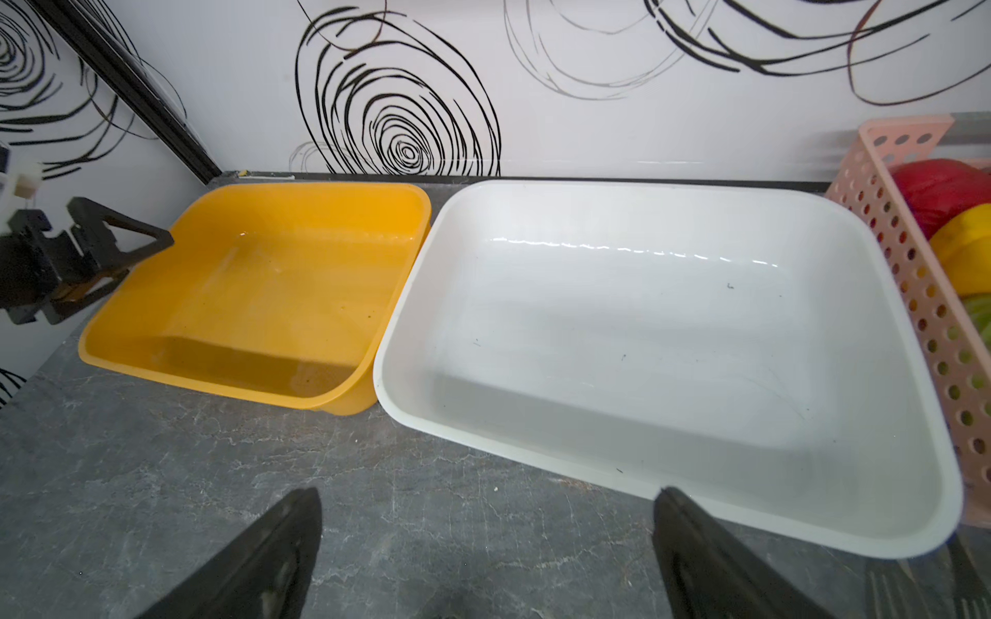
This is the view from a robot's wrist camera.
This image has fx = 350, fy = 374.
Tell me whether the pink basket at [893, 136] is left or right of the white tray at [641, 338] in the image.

right

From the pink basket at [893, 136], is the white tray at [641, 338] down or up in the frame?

down

